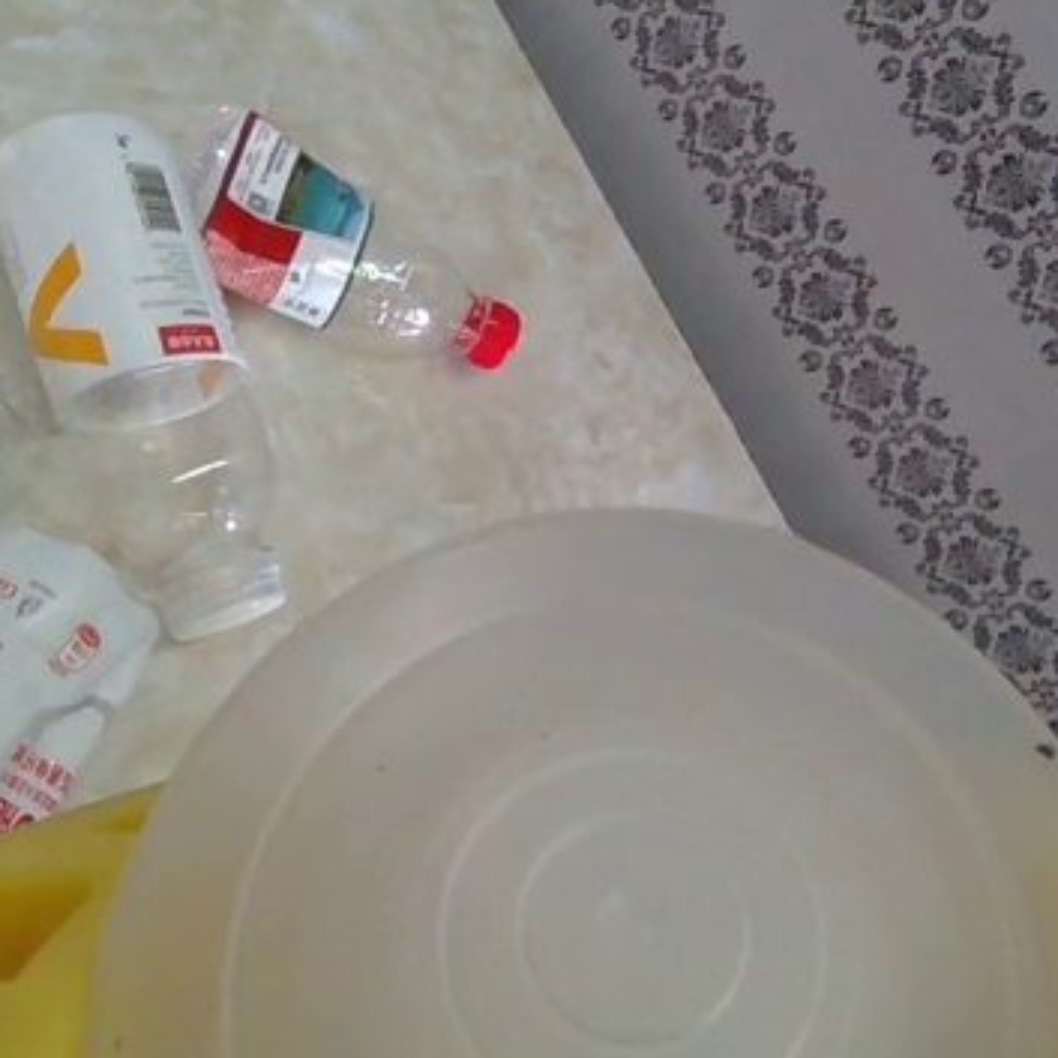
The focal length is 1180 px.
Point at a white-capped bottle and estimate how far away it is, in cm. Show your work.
Position in the image: (142, 370)
Endpoints: (47, 120), (219, 632)
Span in pixels = sqrt((219 - 47)^2 + (632 - 120)^2) = 540 px
Physical span: about 18.8 cm
Distance from the camera = focal length * physical span / span in pixels = 1180 * 18.8 / 540 = 41.1 cm
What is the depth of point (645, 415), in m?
0.661
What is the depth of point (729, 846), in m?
0.064
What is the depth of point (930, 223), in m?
0.658
